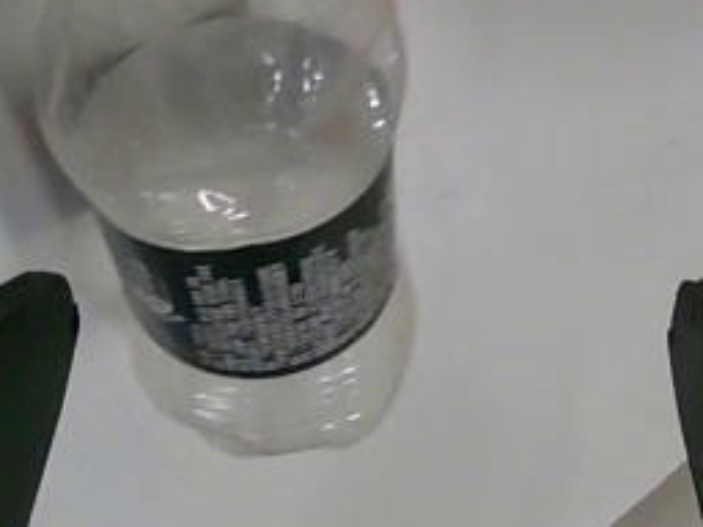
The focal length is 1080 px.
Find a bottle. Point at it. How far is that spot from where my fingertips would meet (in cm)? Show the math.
Where the fingertips would meet: at (365, 299), depth ≈ 14.9 cm
Bottle: at (221, 31), depth ≈ 15.8 cm
Forward = object depth - fingertip depth = 15.8 - 14.9 = 0.9 cm
Right of the fingertips ≈ -2.2 cm
Down from the fingertips ≈ -3.8 cm
Distance = sqrt(forward^2 + right^2 + down^2) = sqrt(0.9^2 + (-2.2)^2 + (-3.8)^2) = 4.5 cm
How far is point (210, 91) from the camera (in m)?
0.162
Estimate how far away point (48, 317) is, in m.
0.141
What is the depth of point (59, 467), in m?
0.287
